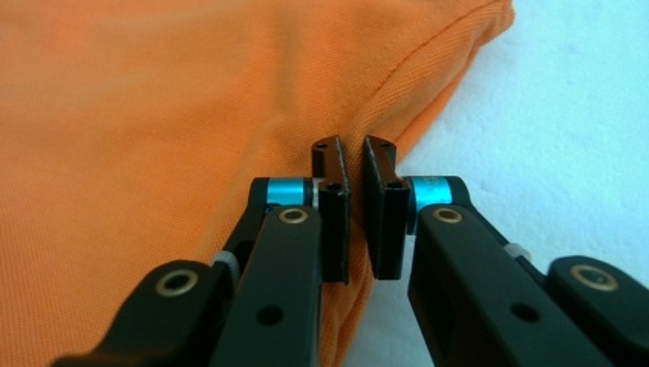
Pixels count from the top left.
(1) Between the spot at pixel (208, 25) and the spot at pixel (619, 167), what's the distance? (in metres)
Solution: 0.171 metres.
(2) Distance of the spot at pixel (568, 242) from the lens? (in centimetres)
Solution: 10.3 centimetres.
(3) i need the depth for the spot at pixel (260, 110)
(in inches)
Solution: 5.0 inches.
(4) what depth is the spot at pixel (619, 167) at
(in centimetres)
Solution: 11.2 centimetres.
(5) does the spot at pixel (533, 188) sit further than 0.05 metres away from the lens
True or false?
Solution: True.
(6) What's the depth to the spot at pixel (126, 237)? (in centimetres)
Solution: 10.8 centimetres.
